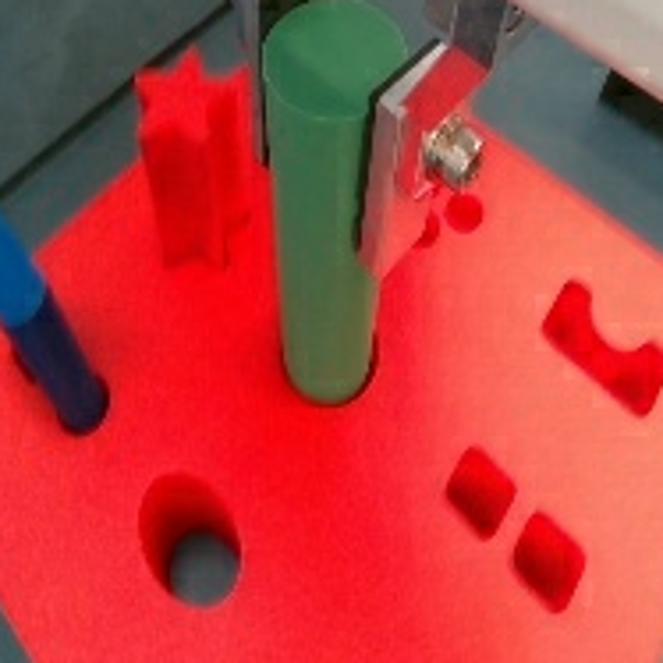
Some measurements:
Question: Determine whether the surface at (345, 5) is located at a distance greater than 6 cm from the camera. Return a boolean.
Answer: true

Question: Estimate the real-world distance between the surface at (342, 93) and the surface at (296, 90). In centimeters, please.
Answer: 1.0 cm

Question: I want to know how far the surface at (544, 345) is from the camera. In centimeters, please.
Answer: 20.8 cm

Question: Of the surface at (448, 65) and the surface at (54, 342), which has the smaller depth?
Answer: the surface at (448, 65)

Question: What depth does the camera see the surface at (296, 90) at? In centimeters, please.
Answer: 12.0 cm

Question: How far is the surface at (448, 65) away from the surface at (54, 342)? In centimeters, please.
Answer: 12.1 cm

